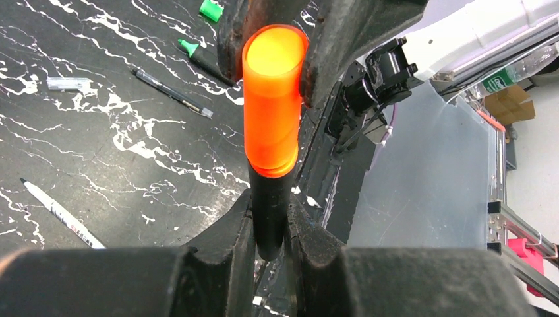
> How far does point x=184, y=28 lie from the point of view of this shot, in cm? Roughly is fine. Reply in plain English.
In camera coordinates, point x=184, y=28 has a depth of 43 centimetres.
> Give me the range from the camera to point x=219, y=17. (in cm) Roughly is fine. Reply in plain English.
The camera sees point x=219, y=17 at a depth of 45 centimetres.
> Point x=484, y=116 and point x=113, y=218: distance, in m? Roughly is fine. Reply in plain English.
A string stretched from point x=484, y=116 to point x=113, y=218 would measure 0.97 metres.
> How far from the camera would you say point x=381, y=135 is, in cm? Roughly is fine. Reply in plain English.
The camera sees point x=381, y=135 at a depth of 58 centimetres.
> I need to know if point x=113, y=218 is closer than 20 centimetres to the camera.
No.
